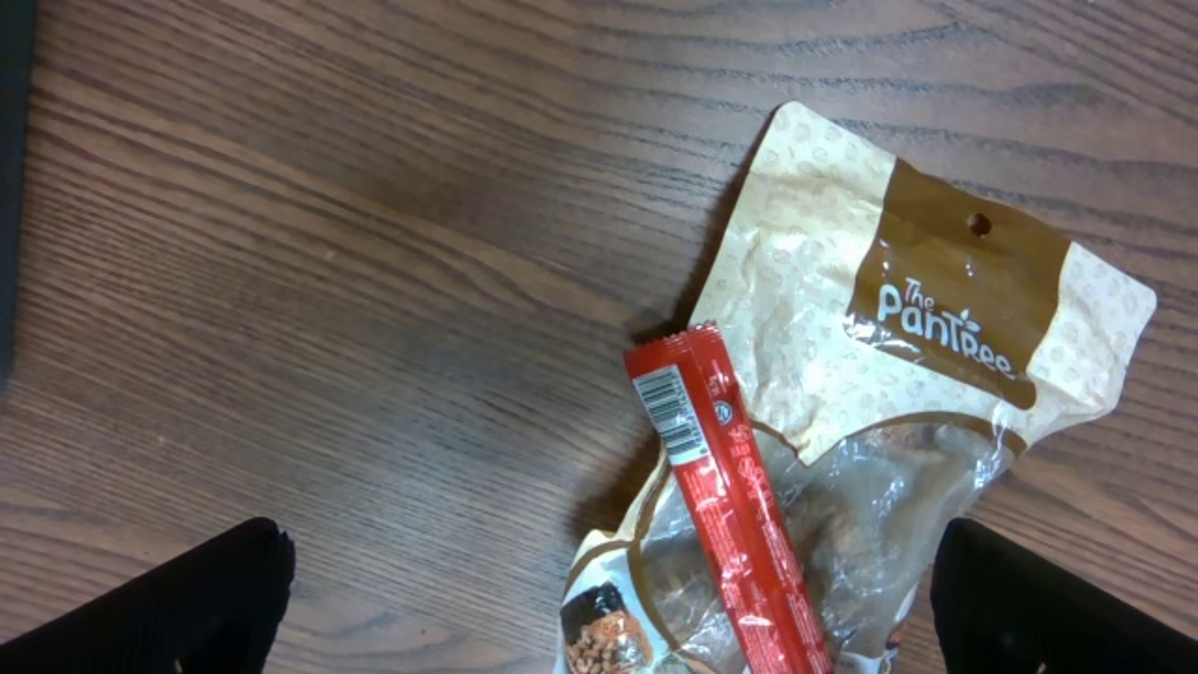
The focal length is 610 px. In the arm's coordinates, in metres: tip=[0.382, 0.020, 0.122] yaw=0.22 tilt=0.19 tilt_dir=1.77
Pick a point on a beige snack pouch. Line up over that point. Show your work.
Beige snack pouch: pixel (929, 326)
Where the gripper would land: (597, 340)
Error right in the image ≈ 0.104 m
Error up in the image ≈ 0.013 m
Image right, in the arm's axes = (cos(yaw), sin(yaw)) = (cos(0.22), sin(0.22)) = (0.976, 0.218)
Image up, in the arm's axes = (-sin(yaw), cos(yaw)) = (-0.218, 0.976)
Move = error right × image right + error up × image up = 0.104 × (0.976, 0.218) + 0.013 × (-0.218, 0.976) = (0.099, 0.035) m
Target = tip + move = (0.382, 0.020) + (0.099, 0.035) = (0.481, 0.055) m
Length of the move = √(0.099² + 0.035²) = 0.105 m
Lined up already (within 0.02 m)? 0.105 ≥ 0.02, so no
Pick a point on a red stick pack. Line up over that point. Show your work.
Red stick pack: pixel (680, 367)
Where the gripper would land: (597, 340)
Error right in the image ≈ 0.027 m
Error up in the image ≈ -0.004 m
Image right, in the arm's axes = (cos(yaw), sin(yaw)) = (cos(0.22), sin(0.22)) = (0.976, 0.218)
Image up, in the arm's axes = (-sin(yaw), cos(yaw)) = (-0.218, 0.976)
Move = error right × image right + error up × image up = 0.027 × (0.976, 0.218) + (-0.004) × (-0.218, 0.976) = (0.027, 0.002) m
Target = tip + move = (0.382, 0.020) + (0.027, 0.002) = (0.409, 0.022) m
Length of the move = √(0.027² + 0.002²) = 0.027 m
Lined up already (within 0.02 m)? 0.027 ≥ 0.02, so no
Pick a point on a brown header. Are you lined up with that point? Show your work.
Brown header: pixel (959, 274)
Where the gripper would land: (597, 340)
Error right in the image ≈ 0.115 m
Error up in the image ≈ 0.029 m
Image right, in the arm's axes = (cos(yaw), sin(yaw)) = (cos(0.22), sin(0.22)) = (0.976, 0.218)
Image up, in the arm's axes = (-sin(yaw), cos(yaw)) = (-0.218, 0.976)
Move = error right × image right + error up × image up = 0.115 × (0.976, 0.218) + 0.029 × (-0.218, 0.976) = (0.106, 0.053) m
Target = tip + move = (0.382, 0.020) + (0.106, 0.053) = (0.488, 0.073) m
Length of the move = √(0.106² + 0.053²) = 0.119 m
Lined up (within 0.02 m)? 0.119 ≥ 0.02, so no
